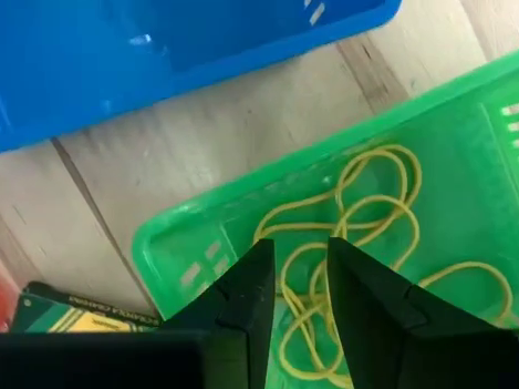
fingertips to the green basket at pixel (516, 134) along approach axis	5 centimetres
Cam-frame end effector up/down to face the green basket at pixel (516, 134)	Up
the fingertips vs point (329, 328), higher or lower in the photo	Higher
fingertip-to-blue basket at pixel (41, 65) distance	13 centimetres
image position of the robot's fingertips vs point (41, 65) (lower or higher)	Lower
